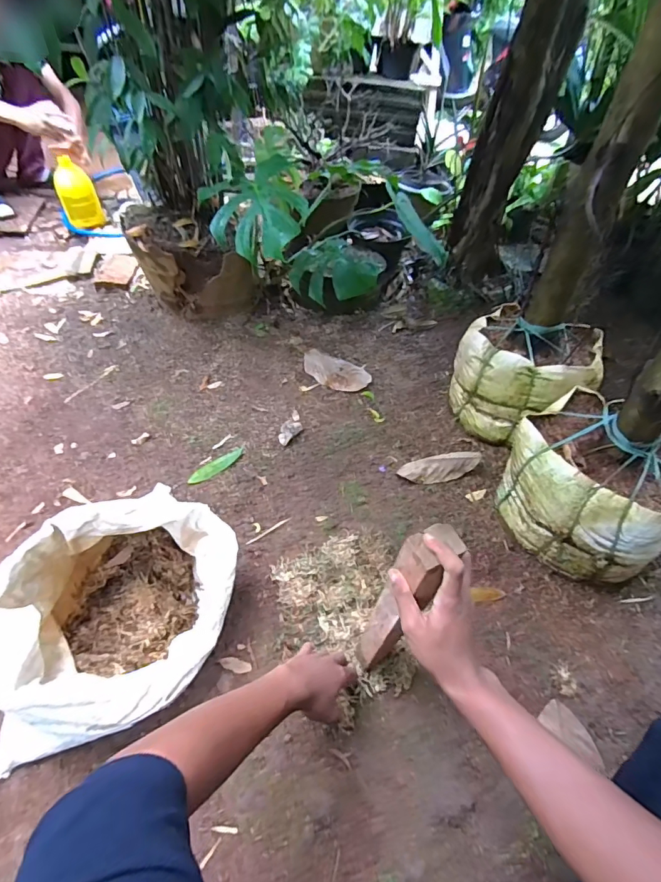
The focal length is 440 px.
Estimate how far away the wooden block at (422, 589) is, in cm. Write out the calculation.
Edge pixels: (450, 525), (357, 659)
Actual size ≈ 21.6 cm
Apparent size = sqrt((450 - 357)^2 + (659 - 525)^2) = 163 px
Distance from the camera = focal length * actual size / apparent size = 440 * 21.6 / 163 = 58.3 cm
